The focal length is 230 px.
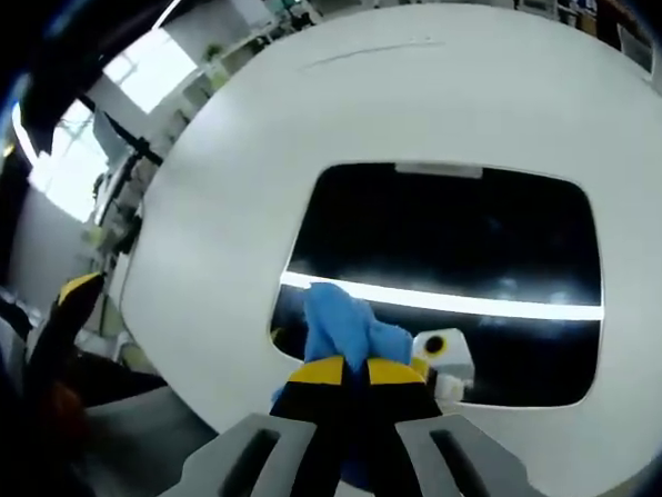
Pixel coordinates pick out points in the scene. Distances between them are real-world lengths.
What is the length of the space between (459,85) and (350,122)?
5.52 inches

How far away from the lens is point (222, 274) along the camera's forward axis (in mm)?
212

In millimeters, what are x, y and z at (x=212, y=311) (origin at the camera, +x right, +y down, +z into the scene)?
(-114, 60, 199)

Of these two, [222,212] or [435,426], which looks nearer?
[435,426]

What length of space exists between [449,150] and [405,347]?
0.154m

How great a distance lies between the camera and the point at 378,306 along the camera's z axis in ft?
0.446

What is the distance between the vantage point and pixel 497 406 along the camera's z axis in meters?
0.082

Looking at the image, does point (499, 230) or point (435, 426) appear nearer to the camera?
point (435, 426)

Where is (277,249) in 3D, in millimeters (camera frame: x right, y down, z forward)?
(-45, 1, 193)

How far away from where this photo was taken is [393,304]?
0.434 ft

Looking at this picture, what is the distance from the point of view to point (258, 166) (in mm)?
259

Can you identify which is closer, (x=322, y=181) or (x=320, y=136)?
(x=322, y=181)

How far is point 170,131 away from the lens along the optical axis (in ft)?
11.235

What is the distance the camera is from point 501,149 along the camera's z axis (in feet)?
0.466

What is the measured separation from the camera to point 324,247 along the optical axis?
0.555ft

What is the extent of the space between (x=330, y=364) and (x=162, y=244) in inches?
13.85

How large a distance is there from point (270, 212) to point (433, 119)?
180 mm
